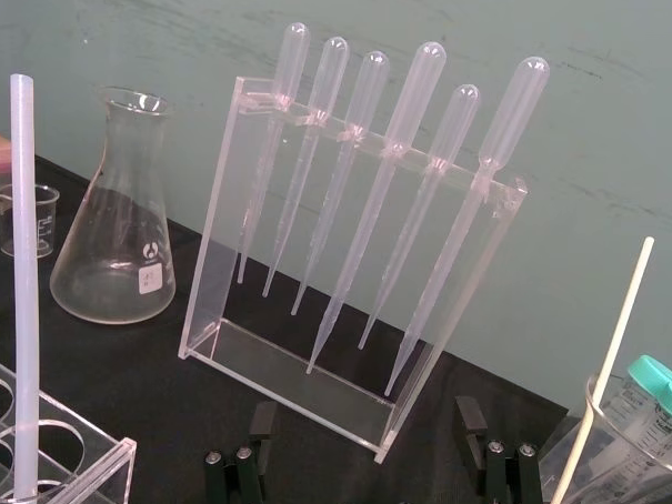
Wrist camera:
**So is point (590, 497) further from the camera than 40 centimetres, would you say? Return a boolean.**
False

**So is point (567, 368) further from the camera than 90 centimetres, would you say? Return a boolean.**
False

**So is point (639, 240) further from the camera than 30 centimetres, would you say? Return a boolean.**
True

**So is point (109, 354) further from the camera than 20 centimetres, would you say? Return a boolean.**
True

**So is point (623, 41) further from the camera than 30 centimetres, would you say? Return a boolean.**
True

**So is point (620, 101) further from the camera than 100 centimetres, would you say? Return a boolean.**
False

